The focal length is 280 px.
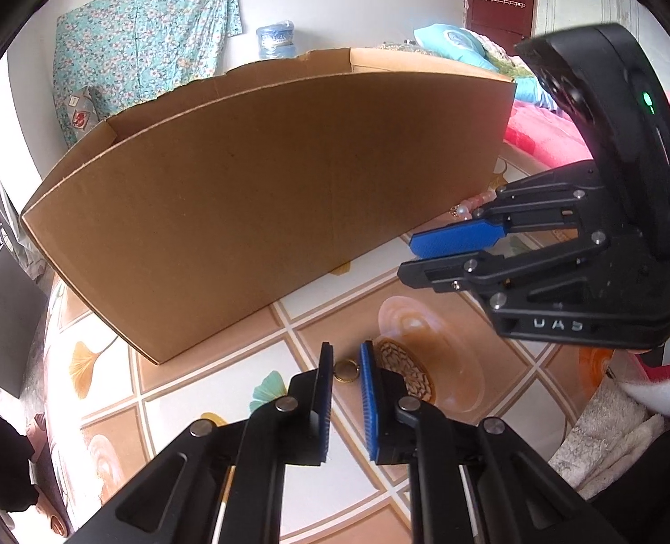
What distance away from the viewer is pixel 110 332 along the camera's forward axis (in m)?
0.138

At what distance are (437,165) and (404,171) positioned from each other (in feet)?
0.097

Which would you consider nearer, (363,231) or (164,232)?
(164,232)

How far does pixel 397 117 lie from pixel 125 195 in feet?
0.367

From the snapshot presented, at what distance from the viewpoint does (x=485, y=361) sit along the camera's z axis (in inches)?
4.62

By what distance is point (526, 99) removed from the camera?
44.7 centimetres

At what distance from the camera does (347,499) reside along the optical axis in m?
0.082

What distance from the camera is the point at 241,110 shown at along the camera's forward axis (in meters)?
0.072

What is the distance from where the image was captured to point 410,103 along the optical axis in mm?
104

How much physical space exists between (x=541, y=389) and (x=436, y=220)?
0.439 ft

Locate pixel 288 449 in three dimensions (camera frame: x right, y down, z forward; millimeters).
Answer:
(-13, 47, 62)

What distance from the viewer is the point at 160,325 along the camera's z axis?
0.359ft

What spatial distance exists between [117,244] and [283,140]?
0.230ft

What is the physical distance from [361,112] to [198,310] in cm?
11.3

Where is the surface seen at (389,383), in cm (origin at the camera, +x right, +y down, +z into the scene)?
(1.8, 3.8, 8.7)

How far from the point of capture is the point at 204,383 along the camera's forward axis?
0.390 ft

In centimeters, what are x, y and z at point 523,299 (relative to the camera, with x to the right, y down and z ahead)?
(6.9, 0.9, 8.4)

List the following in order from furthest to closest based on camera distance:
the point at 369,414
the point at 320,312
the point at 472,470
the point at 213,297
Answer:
the point at 320,312, the point at 213,297, the point at 369,414, the point at 472,470

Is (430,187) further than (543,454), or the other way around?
(430,187)

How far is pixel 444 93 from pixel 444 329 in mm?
123

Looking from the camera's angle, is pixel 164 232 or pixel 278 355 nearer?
pixel 164 232

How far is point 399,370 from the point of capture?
0.119m

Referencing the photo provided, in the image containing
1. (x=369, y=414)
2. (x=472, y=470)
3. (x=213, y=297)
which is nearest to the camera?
(x=472, y=470)
